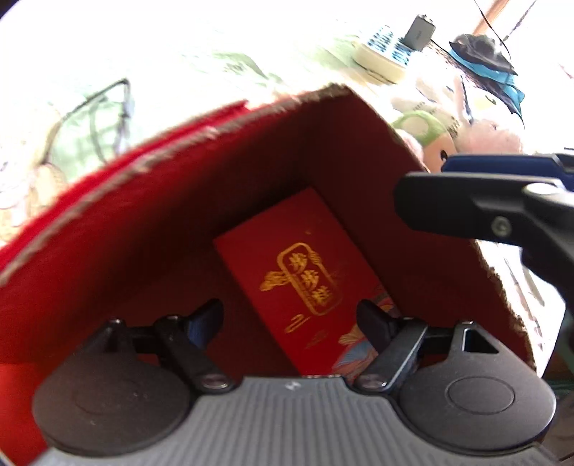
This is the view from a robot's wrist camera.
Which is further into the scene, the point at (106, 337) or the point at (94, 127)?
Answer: the point at (94, 127)
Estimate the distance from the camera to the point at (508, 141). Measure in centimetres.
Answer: about 15.9 cm
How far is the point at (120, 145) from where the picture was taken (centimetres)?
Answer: about 22.2 cm
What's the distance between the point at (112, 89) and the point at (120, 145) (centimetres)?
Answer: about 10.8 cm
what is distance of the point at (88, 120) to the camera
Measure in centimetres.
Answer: about 22.2 cm
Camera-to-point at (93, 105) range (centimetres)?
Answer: about 22.9 cm
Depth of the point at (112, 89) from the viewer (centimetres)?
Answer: about 24.1 cm
